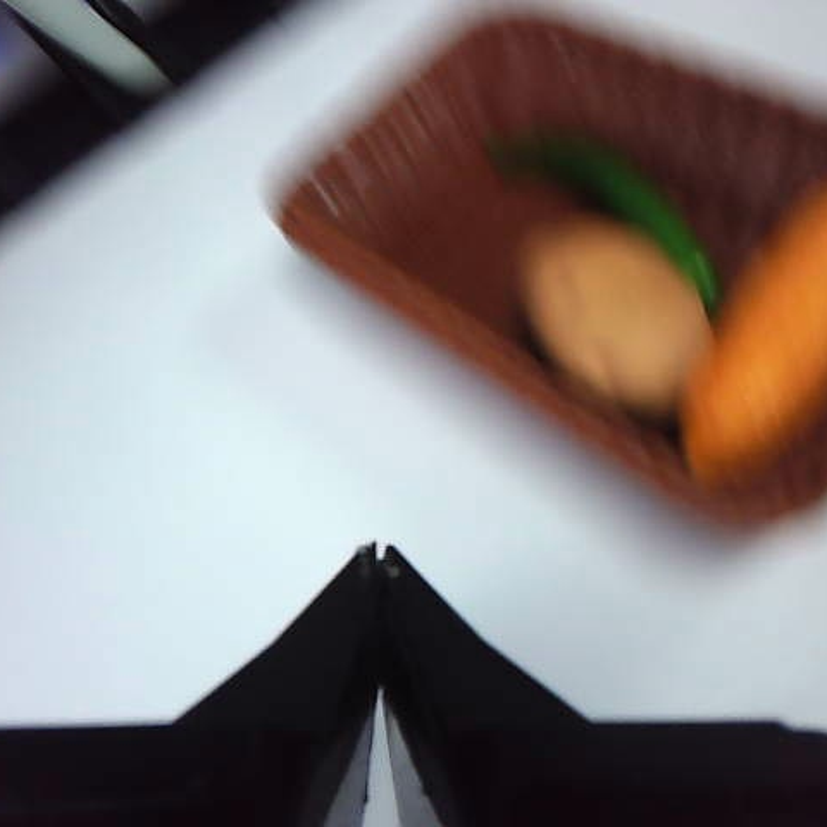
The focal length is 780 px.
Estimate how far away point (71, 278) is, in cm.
52.4
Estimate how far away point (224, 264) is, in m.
0.497
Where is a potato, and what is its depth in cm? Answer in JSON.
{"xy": [612, 309], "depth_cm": 32.9}
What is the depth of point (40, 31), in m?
0.512
